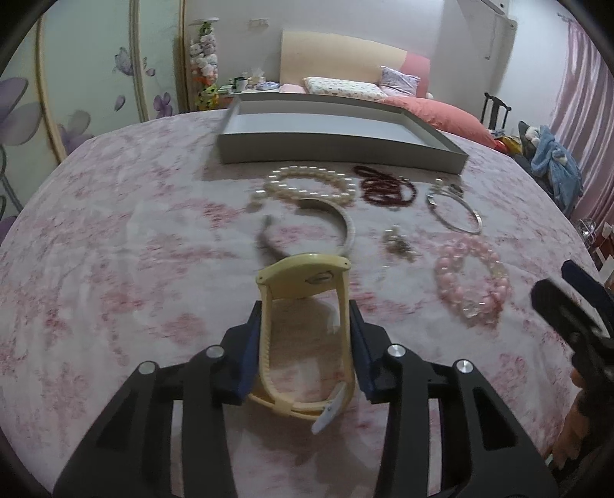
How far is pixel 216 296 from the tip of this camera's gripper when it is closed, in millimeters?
54

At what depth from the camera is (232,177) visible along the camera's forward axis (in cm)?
21.1

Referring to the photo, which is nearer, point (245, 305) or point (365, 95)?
point (245, 305)

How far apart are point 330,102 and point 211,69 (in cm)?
180.8

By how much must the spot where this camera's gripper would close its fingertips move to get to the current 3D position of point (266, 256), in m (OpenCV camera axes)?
(-0.026, -0.030, 0.023)

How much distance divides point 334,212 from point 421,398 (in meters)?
0.155

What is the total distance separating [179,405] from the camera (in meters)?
0.086

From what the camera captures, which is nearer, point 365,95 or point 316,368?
point 316,368

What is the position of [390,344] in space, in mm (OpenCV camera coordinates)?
(31, 35, 77)

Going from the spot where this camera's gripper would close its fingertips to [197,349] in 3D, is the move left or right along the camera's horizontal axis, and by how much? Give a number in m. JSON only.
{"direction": "left", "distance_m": 0.058}

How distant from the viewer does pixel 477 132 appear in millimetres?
995

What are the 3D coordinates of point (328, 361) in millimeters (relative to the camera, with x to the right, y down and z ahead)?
(12, 58, 113)

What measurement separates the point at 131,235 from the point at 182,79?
2.205m

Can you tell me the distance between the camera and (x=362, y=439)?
0.279ft

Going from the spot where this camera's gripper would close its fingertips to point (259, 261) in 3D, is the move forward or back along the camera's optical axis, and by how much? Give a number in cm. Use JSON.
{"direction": "forward", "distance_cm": 2.1}

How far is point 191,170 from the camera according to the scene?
218mm

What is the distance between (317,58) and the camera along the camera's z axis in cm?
155.4

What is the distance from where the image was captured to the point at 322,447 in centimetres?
8.2

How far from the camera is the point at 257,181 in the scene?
210 millimetres

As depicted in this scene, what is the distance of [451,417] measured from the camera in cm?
4.7

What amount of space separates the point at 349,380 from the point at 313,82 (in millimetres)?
1997

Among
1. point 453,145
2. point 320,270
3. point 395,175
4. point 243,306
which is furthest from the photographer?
point 453,145

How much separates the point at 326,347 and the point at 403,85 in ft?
7.851

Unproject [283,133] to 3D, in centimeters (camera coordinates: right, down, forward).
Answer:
(-2.2, -11.5, 21.1)

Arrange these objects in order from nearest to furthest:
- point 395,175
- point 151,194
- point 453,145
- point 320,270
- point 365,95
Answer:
point 320,270
point 151,194
point 395,175
point 453,145
point 365,95

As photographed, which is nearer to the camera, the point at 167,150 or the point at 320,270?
the point at 320,270

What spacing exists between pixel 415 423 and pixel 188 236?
0.172 m
